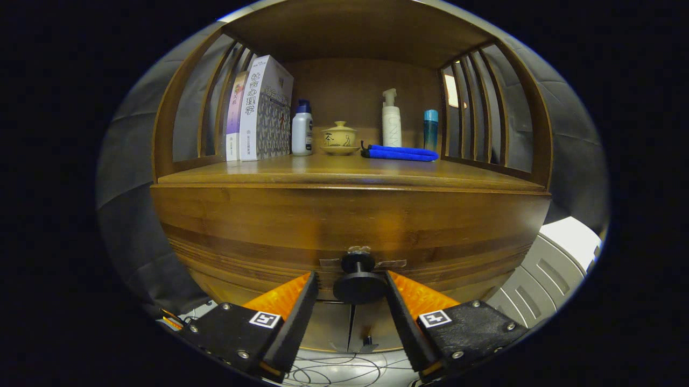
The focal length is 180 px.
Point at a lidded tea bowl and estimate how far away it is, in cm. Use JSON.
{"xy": [339, 138], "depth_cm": 32.6}
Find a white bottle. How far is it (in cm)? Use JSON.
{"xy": [302, 131], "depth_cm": 31.3}
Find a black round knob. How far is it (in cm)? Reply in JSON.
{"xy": [359, 287], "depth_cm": 11.1}
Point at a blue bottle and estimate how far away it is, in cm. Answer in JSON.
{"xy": [430, 129], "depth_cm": 33.7}
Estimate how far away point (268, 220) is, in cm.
13.5
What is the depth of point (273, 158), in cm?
29.4
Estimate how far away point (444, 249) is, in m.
0.14
